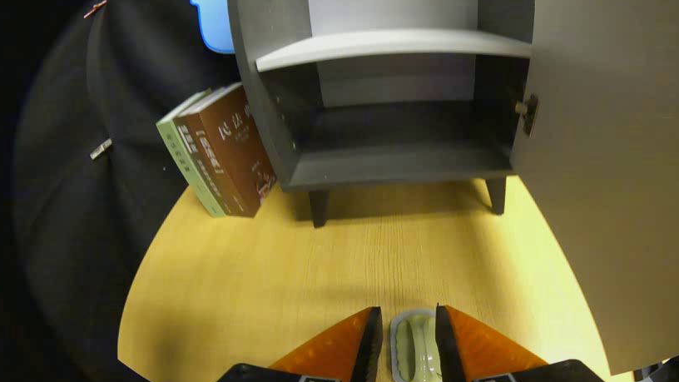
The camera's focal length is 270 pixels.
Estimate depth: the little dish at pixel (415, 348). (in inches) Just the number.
9.9
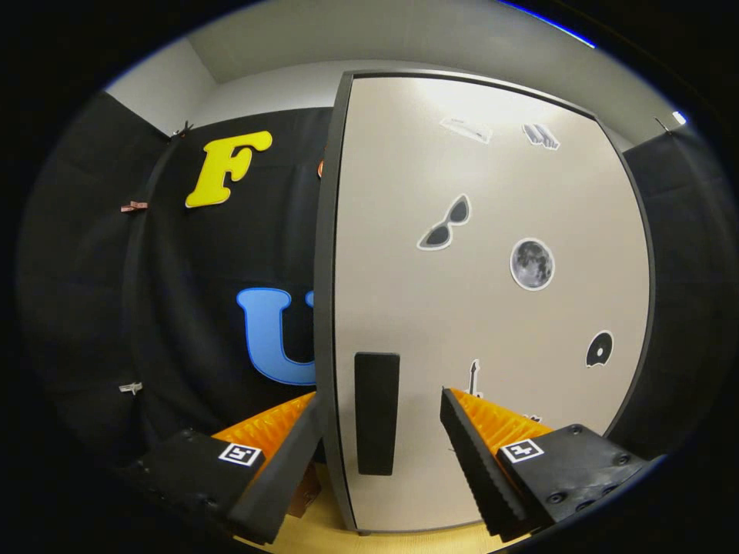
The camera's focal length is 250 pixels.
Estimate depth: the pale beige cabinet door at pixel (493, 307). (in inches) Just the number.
6.7
